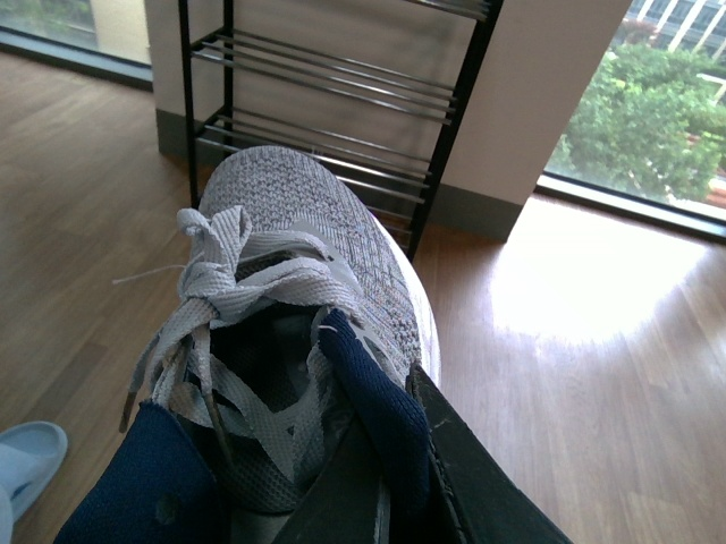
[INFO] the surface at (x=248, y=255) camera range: 134 millimeters
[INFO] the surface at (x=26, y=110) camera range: 1208 millimeters
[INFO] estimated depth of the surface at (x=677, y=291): 1166 millimeters
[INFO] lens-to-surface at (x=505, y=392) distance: 802 millimeters
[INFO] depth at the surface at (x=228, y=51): 897 millimeters
